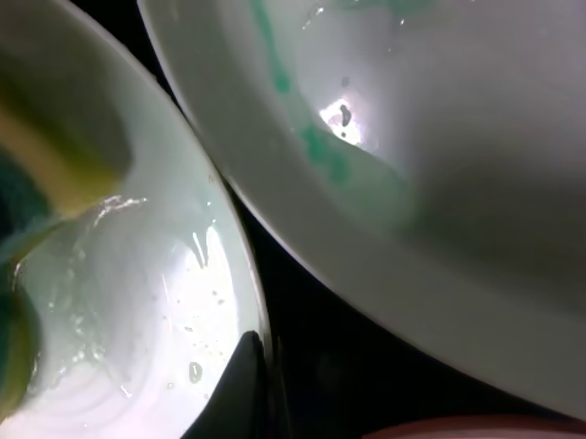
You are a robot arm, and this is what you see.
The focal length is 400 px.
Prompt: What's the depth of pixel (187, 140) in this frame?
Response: 97 mm

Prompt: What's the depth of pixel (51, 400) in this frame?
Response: 122 mm

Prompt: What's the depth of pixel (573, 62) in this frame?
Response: 77 mm

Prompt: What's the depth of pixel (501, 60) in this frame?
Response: 79 mm

